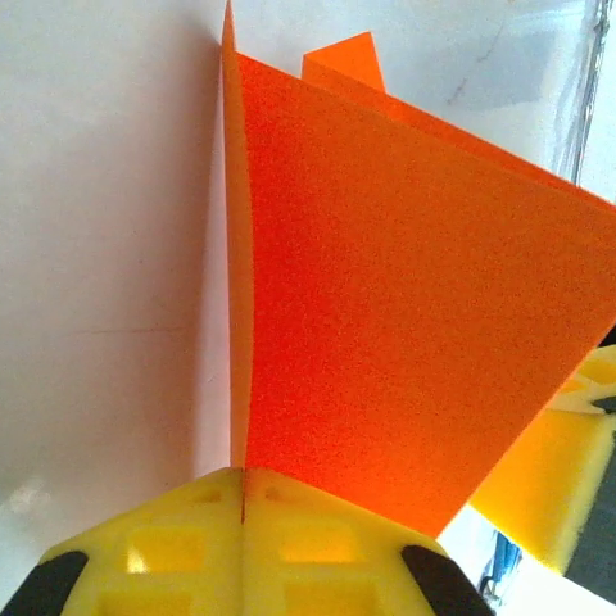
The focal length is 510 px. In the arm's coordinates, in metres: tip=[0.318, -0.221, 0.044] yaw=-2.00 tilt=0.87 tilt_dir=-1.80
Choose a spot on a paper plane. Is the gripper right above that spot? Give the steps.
Paper plane: pixel (402, 321)
Going straight down, the gripper lands at: (150, 444)
Gap right in the image: about 0.035 m
Gap up in the image: about 0.027 m
Image right, in the arm's axes = (cos(yaw), sin(yaw)) = (cos(-2.00), sin(-2.00)) = (-0.416, -0.909)
Image up, in the arm's axes = (-sin(yaw), cos(yaw)) = (0.909, -0.416)
Move = gap right * image right + gap up * image up = 0.035 * (-0.416, -0.909) + 0.027 * (0.909, -0.416) = (0.010, -0.043) m
Target = tip + move = (0.318, -0.221) + (0.010, -0.043) = (0.328, -0.264) m
Length of the move = sqrt(0.010^2 + (-0.043)^2) = 0.044 m
Lined up (within 0.02 m)? 0.044 >= 0.02, so no
